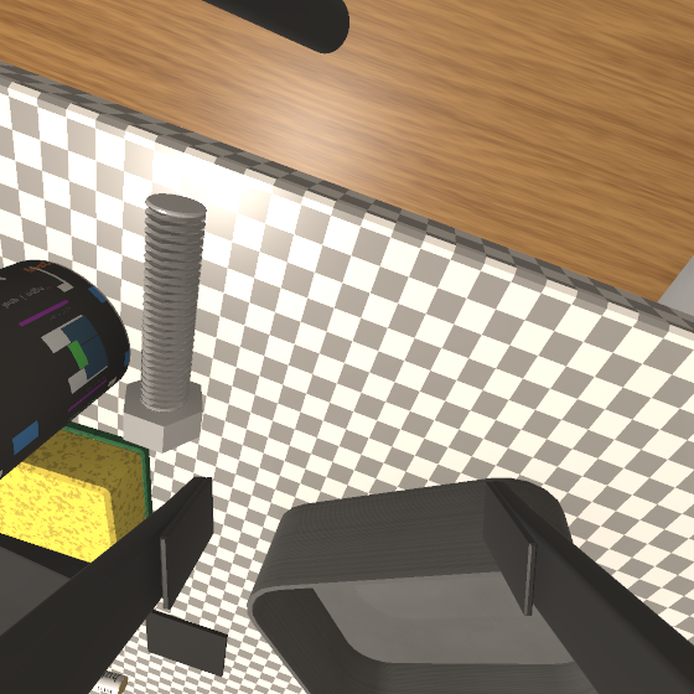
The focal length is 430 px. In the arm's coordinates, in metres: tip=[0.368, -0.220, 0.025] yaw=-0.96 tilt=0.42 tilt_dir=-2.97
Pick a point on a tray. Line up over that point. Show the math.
Tray: pixel (405, 617)
Spot straight below the gripper: (374, 398)
Offset right in the picture ≈ 0.025 m
Offset up in the picture ≈ -0.153 m
Picture right, in the arm's axes = (cos(yaw), sin(yaw)) = (cos(-0.96), sin(-0.96)) = (0.574, -0.819)
Picture up, in the arm's axes = (-sin(yaw), cos(yaw)) = (0.819, 0.574)
Move = offset right · picture right + offset up · picture up = 0.025 · (0.574, -0.819) + (-0.153) · (0.819, 0.574) = (-0.111, -0.108) m
Goal = tip + move = (0.368, -0.220) + (-0.111, -0.108) = (0.257, -0.328) m
Distance to move = √((-0.111)² + (-0.108)²) = 0.155 m
Lined up to begin with (within 0.02 m)? 0.155 ≥ 0.02, so no
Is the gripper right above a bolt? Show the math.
Bolt: pixel (167, 327)
Spot straight below the gripper: (374, 398)
Offset right in the picture ≈ -0.076 m
Offset up in the picture ≈ 0.038 m
Picture right, in the arm's axes = (cos(yaw), sin(yaw)) = (cos(-0.96), sin(-0.96)) = (0.574, -0.819)
Picture up, in the arm's axes = (-sin(yaw), cos(yaw)) = (0.819, 0.574)
Move = offset right · picture right + offset up · picture up = -0.076 · (0.574, -0.819) + 0.038 · (0.819, 0.574) = (-0.013, 0.084) m
Goal = tip + move = (0.368, -0.220) + (-0.013, 0.084) = (0.355, -0.136) m
Distance to move = √((-0.013)² + 0.084²) = 0.085 m
Lined up (within 0.02 m)? 0.085 ≥ 0.02, so no
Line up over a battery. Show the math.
Battery: pixel (112, 683)
Spot straight below the gripper: (374, 398)
Offset right in the picture ≈ -0.219 m
Offset up in the picture ≈ -0.331 m
Picture right, in the arm's axes = (cos(yaw), sin(yaw)) = (cos(-0.96), sin(-0.96)) = (0.574, -0.819)
Picture up, in the arm's axes = (-sin(yaw), cos(yaw)) = (0.819, 0.574)
Move = offset right · picture right + offset up · picture up = -0.219 · (0.574, -0.819) + (-0.331) · (0.819, 0.574) = (-0.397, -0.011) m
Goal = tip + move = (0.368, -0.220) + (-0.397, -0.011) = (-0.029, -0.231) m
Distance to move = √((-0.397)² + (-0.011)²) = 0.397 m
Lined up to begin with (within 0.02 m)? 0.397 ≥ 0.02, so no
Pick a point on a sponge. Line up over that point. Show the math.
Sponge: pixel (77, 492)
Spot straight below the gripper: (374, 398)
Offset right in the picture ≈ -0.136 m
Offset up in the picture ≈ -0.050 m
Picture right, in the arm's axes = (cos(yaw), sin(yaw)) = (cos(-0.96), sin(-0.96)) = (0.574, -0.819)
Picture up, in the arm's axes = (-sin(yaw), cos(yaw)) = (0.819, 0.574)
Move = offset right · picture right + offset up · picture up = -0.136 · (0.574, -0.819) + (-0.050) · (0.819, 0.574) = (-0.119, 0.083) m
Goal = tip + move = (0.368, -0.220) + (-0.119, 0.083) = (0.249, -0.137) m
Distance to move = √((-0.119)² + 0.083²) = 0.145 m
Lined up to begin with (within 0.02 m)? 0.145 ≥ 0.02, so no
